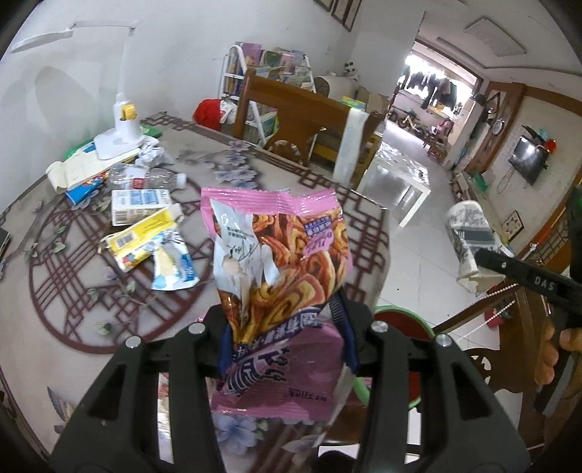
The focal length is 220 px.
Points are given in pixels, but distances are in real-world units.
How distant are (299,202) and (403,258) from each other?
5.573 ft

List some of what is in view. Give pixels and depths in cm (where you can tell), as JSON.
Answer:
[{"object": "desk", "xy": [73, 291]}, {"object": "crinkled pink snack wrapper", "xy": [276, 255], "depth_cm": 9.2}]

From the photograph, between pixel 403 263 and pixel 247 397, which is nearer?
pixel 247 397

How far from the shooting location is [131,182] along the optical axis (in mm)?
346

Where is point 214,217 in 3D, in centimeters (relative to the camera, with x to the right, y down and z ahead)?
(-3.1, -0.5, 9.0)

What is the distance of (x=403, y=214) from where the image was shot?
1.953 m

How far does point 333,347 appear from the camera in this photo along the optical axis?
80 mm

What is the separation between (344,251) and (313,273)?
0.063 feet

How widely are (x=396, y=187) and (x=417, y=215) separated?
0.436 metres

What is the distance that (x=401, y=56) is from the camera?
2299 mm

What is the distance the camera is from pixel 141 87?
554 mm

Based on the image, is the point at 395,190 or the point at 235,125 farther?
the point at 395,190

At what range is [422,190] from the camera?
153.8cm

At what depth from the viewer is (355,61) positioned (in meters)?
2.605

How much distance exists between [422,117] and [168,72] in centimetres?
567.2

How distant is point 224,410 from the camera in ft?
0.242

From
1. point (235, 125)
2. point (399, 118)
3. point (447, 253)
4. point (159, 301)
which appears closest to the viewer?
point (159, 301)

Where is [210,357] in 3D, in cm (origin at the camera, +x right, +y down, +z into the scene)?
(-2.8, 4.5, 6.5)
